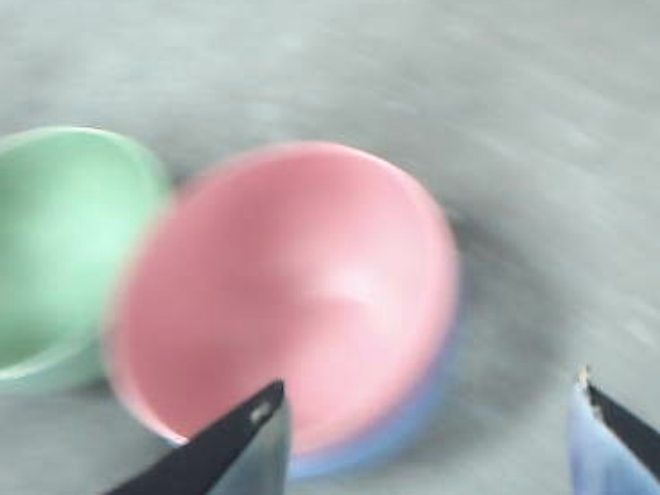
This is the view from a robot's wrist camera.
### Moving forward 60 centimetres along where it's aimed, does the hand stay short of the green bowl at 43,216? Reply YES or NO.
NO.

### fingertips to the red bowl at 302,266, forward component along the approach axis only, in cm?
28.6

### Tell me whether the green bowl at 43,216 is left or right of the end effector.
left

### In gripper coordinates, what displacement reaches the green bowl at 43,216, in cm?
left by 22.9, then down by 8.6, then forward by 35.1

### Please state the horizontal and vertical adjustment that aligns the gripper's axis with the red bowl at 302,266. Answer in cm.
left by 6.8, then down by 9.1

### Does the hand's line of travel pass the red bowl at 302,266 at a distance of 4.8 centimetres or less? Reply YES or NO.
NO.

